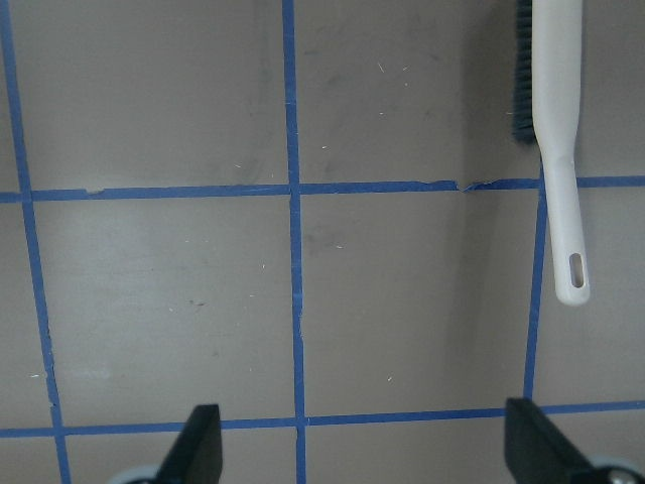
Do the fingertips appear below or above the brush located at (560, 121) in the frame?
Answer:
below
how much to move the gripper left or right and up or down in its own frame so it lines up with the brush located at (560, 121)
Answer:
17.5 centimeters to the right, then 13.3 centimeters up
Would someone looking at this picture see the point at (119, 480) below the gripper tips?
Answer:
yes
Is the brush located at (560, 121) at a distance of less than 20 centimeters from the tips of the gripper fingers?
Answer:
no
